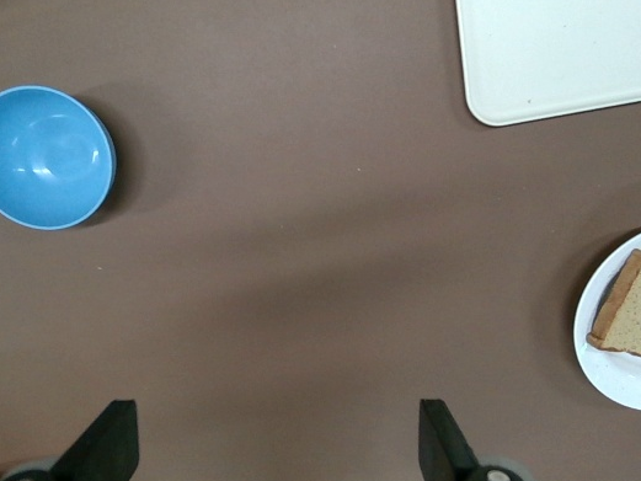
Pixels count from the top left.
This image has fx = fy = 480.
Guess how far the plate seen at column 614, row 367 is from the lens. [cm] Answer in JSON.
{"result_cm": 55}

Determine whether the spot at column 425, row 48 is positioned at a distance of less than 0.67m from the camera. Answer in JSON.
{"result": true}

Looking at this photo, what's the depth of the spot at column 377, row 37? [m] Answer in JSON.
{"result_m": 0.47}

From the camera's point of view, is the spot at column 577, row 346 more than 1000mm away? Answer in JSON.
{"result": false}

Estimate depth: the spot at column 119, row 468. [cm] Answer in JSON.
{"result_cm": 14}

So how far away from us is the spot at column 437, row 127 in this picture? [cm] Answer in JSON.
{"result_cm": 49}

